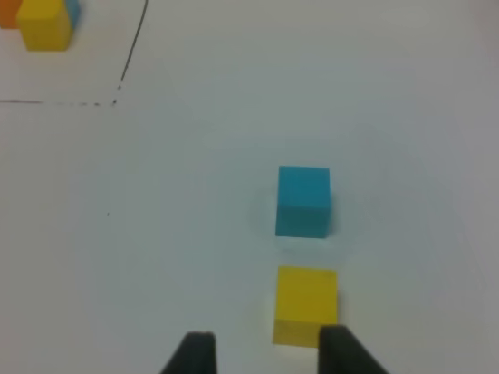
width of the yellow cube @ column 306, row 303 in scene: 3.9 cm
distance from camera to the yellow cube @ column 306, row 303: 35.5 cm
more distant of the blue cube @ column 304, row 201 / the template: The template
